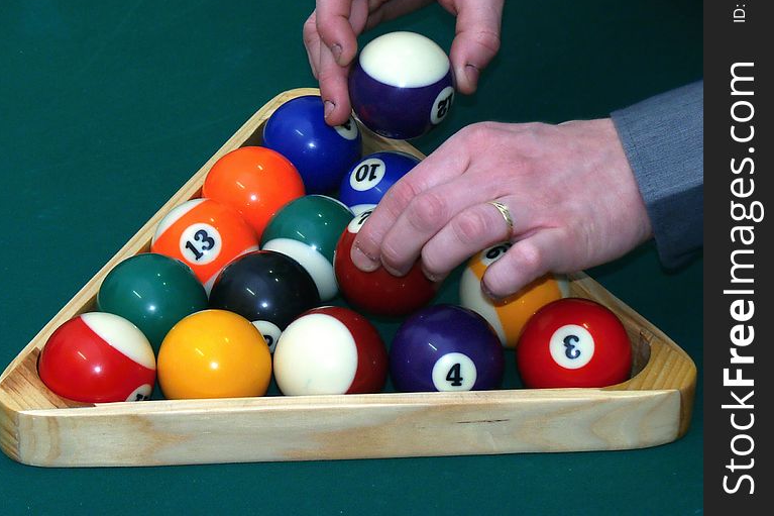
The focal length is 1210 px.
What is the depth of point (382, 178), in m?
2.400
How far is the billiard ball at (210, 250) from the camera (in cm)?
227.7
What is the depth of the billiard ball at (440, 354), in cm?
202.0
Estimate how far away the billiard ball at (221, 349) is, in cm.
199.6
